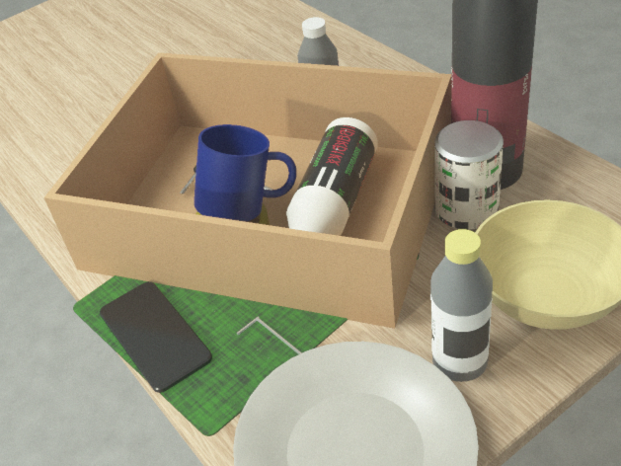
**Quick check: how far is the bowl at column 557, row 263 from the mug at column 235, row 175 (inches)? Number only.**
14.5

**Find the distance between the point at column 120, row 379 and the camera. In inches, please. Number only.**
66.6

**Q: distance between the point at column 264, row 190 and the can at column 467, row 173 (inches)? Number only.**
9.4

**Estimate the camera's range to the point at column 434, row 436. In inches, please. Number only.**
29.7

**Quick check: how far is the bottle at column 333, row 178 from the point at column 166, row 424 (inches)? Number only.**
33.8

**In this picture, how far from the camera is the bowl at column 557, row 263 (inches)? Number only.**
35.1

**Which one is more in the foreground, the bottle at column 333, row 178 or the point at column 40, row 57?**
bottle at column 333, row 178

**Is it the case that the point at column 166, row 424 is closer to the camera than the mug at column 235, row 175? Return a boolean.**
False

